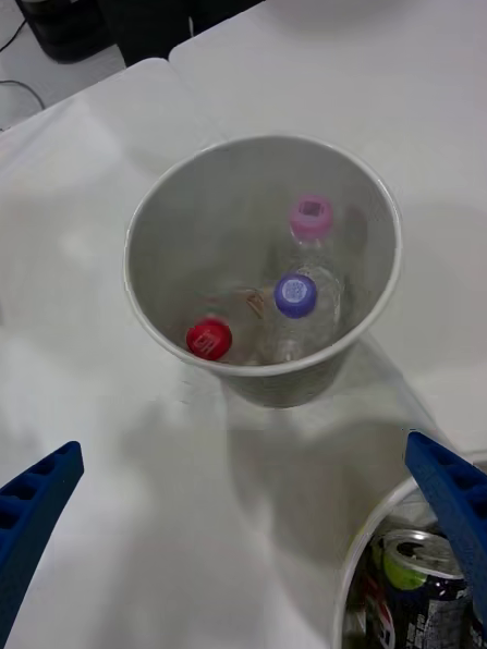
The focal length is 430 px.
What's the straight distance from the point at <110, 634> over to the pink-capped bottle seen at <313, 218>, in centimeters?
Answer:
roughly 44.4 cm
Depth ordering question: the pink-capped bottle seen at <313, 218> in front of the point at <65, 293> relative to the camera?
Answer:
Yes.
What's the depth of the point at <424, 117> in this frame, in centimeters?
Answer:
About 62.9 cm from the camera.
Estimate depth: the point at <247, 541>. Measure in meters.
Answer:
The camera is 0.441 m from the point at <247, 541>.
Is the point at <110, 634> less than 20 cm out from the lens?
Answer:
No.
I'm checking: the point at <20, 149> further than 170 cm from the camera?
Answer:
No.
